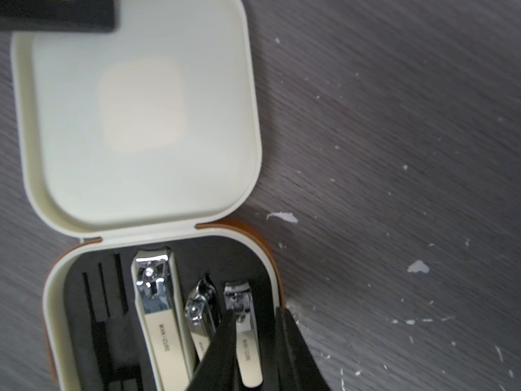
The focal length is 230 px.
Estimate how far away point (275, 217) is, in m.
0.116
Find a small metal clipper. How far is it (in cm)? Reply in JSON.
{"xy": [152, 270], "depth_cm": 10.0}
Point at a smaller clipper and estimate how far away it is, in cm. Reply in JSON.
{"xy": [238, 295], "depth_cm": 10.2}
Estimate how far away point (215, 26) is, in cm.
10.5
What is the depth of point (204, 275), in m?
0.104
